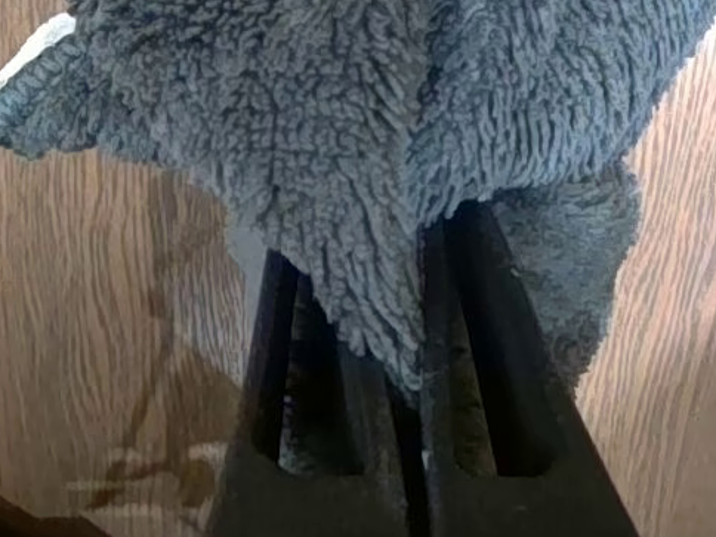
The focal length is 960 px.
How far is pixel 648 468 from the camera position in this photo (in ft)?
1.90

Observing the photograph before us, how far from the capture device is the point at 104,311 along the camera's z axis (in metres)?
0.50

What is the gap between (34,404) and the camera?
0.53 meters

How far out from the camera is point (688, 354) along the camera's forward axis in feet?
1.79

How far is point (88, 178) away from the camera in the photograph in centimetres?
46.7
